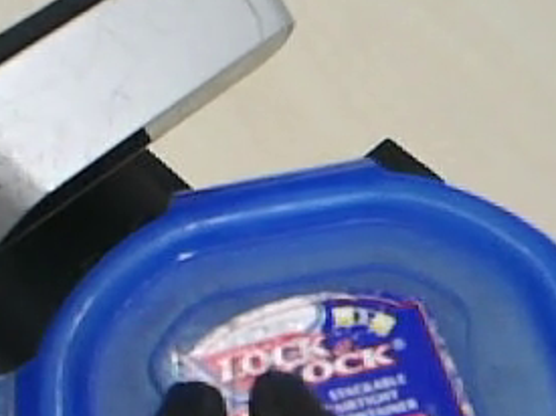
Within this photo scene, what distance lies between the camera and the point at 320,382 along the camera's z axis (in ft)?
0.440

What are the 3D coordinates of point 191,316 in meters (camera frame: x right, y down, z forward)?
(-0.013, 0.016, 0.143)

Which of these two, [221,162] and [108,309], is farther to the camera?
[221,162]

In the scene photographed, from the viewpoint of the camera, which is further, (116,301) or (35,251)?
(35,251)

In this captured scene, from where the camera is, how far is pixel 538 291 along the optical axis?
140 mm

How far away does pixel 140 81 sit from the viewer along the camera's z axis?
0.559 ft

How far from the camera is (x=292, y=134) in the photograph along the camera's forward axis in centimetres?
39.2

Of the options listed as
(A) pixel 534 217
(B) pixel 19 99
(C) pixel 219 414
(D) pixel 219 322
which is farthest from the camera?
(A) pixel 534 217

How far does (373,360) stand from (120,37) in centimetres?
7.3

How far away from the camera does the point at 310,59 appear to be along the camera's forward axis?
1.364 ft

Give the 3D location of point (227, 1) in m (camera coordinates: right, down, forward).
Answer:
(-0.009, -0.037, 0.180)

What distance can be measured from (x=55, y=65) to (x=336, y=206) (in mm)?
54

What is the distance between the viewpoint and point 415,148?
384 millimetres

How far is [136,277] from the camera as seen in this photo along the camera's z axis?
0.147 metres

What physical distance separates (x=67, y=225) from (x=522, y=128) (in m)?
0.229

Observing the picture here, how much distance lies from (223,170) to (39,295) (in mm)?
188

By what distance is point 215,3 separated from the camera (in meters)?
0.179

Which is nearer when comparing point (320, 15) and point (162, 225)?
point (162, 225)

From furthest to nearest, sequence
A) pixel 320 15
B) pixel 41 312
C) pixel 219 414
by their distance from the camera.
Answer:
pixel 320 15 → pixel 41 312 → pixel 219 414

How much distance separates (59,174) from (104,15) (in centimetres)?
3.0

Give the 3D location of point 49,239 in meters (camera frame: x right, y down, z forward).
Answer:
(-0.047, 0.006, 0.204)

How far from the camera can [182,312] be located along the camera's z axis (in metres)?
0.143

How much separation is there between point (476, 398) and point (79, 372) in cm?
5.4
